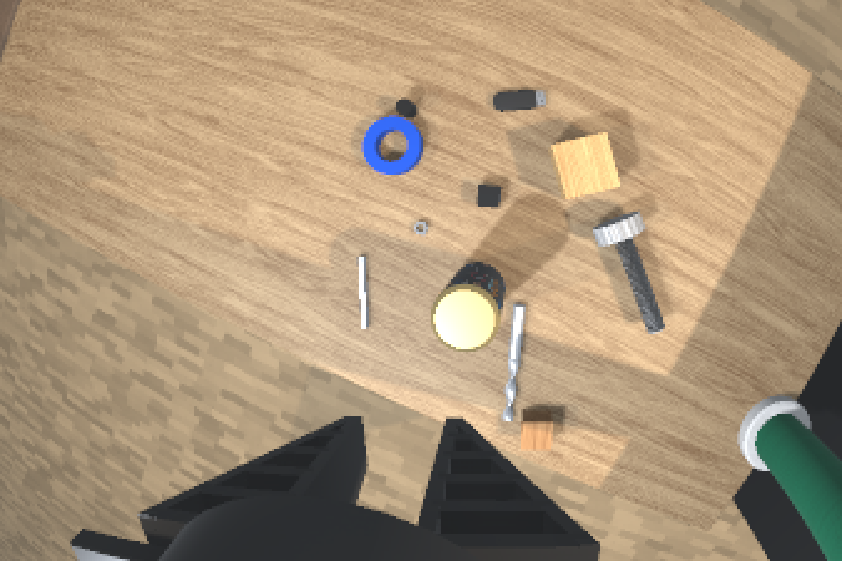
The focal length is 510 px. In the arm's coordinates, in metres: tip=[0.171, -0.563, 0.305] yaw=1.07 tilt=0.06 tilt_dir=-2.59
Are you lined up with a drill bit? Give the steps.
Drill bit: at (514, 357)
Going straight down, the gripper lands at: (476, 289)
Error right in the image ≈ 0.028 m
Error up in the image ≈ -0.091 m
Image right, in the arm's axes = (cos(yaw), sin(yaw)) = (cos(1.07), sin(1.07)) = (0.480, 0.877)
Image up, in the arm's axes = (-sin(yaw), cos(yaw)) = (-0.877, 0.480)
Move = error right × image right + error up × image up = 0.028 × (0.480, 0.877) + (-0.091) × (-0.877, 0.480) = (0.093, -0.019) m
Goal = tip + move = (0.171, -0.563) + (0.093, -0.019) = (0.264, -0.582) m
Distance to move = √(0.093² + (-0.019)²) = 0.095 m
Lined up (within 0.02 m)? 0.095 ≥ 0.02, so no
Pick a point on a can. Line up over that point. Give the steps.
Can: at (469, 307)
Going straight down, the gripper lands at: (476, 289)
Error right in the image ≈ -0.004 m
Error up in the image ≈ -0.013 m
Image right, in the arm's axes = (cos(yaw), sin(yaw)) = (cos(1.07), sin(1.07)) = (0.480, 0.877)
Image up, in the arm's axes = (-sin(yaw), cos(yaw)) = (-0.877, 0.480)
Move = error right × image right + error up × image up = -0.004 × (0.480, 0.877) + (-0.013) × (-0.877, 0.480) = (0.009, -0.010) m
Goal = tip + move = (0.171, -0.563) + (0.009, -0.010) = (0.180, -0.573) m
Distance to move = √(0.009² + (-0.010)²) = 0.013 m
Lined up to begin with (within 0.02 m)? 0.013 < 0.02, so yes
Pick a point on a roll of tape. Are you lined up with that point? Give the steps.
Roll of tape: at (382, 133)
Going straight down, the gripper lands at: (476, 289)
Error right in the image ≈ -0.100 m
Error up in the image ≈ 0.133 m
Image right, in the arm's axes = (cos(yaw), sin(yaw)) = (cos(1.07), sin(1.07)) = (0.480, 0.877)
Image up, in the arm's axes = (-sin(yaw), cos(yaw)) = (-0.877, 0.480)
Move = error right × image right + error up × image up = -0.100 × (0.480, 0.877) + 0.133 × (-0.877, 0.480) = (-0.165, -0.024) m
Goal = tip + move = (0.171, -0.563) + (-0.165, -0.024) = (0.006, -0.587) m
Distance to move = √((-0.165)² + (-0.024)²) = 0.167 m
Lined up (within 0.02 m)? 0.167 ≥ 0.02, so no
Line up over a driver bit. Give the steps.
Driver bit: at (362, 292)
Going straight down, the gripper lands at: (476, 289)
Error right in the image ≈ -0.127 m
Error up in the image ≈ -0.026 m
Image right, in the arm's axes = (cos(yaw), sin(yaw)) = (cos(1.07), sin(1.07)) = (0.480, 0.877)
Image up, in the arm's axes = (-sin(yaw), cos(yaw)) = (-0.877, 0.480)
Move = error right × image right + error up × image up = -0.127 × (0.480, 0.877) + (-0.026) × (-0.877, 0.480) = (-0.038, -0.124) m
Goal = tip + move = (0.171, -0.563) + (-0.038, -0.124) = (0.133, -0.687) m
Distance to move = √((-0.038)² + (-0.124)²) = 0.130 m
Lined up to begin with (within 0.02 m)? 0.130 ≥ 0.02, so no
